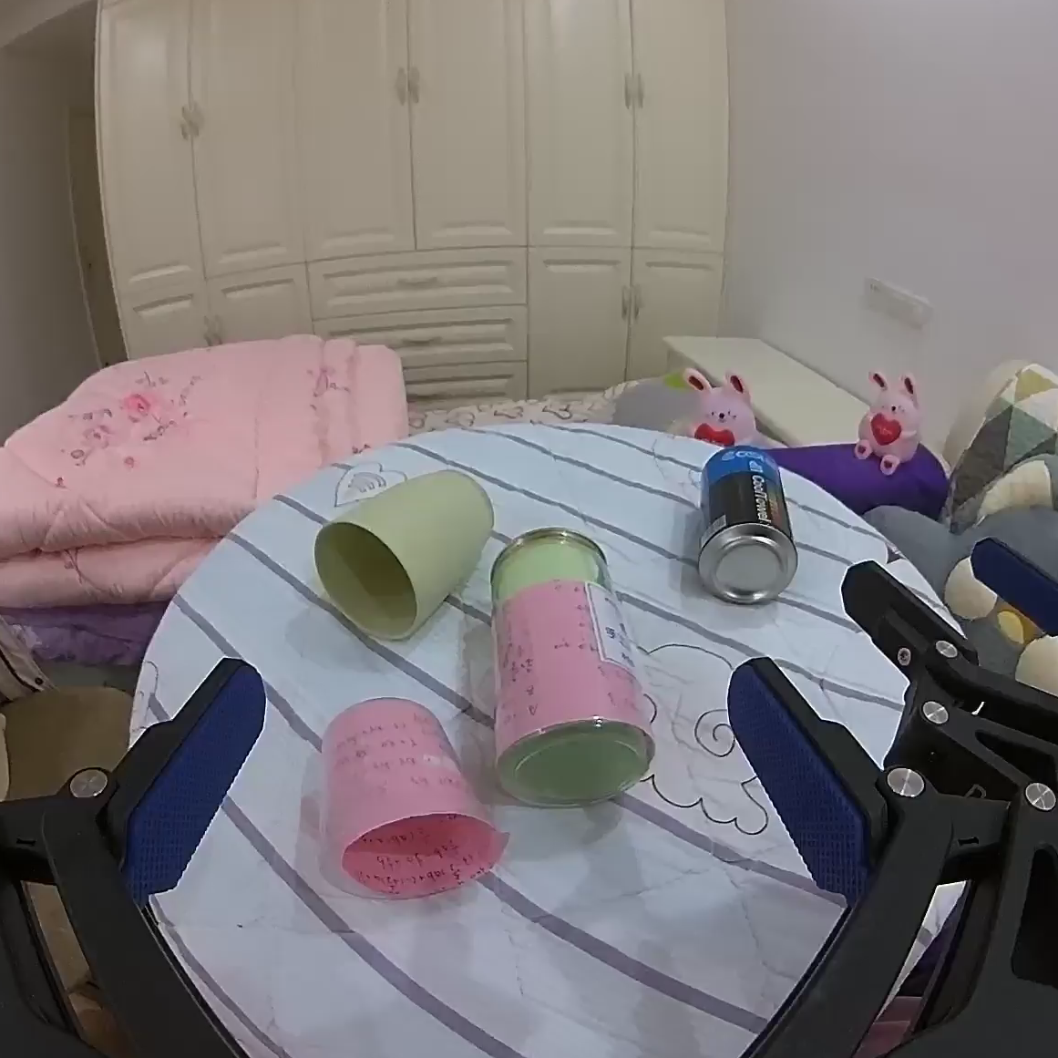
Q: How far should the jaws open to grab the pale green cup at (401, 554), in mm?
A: 75 millimetres.
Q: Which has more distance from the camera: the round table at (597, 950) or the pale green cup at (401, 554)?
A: The pale green cup.
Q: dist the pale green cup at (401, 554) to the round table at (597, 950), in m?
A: 0.214 metres.
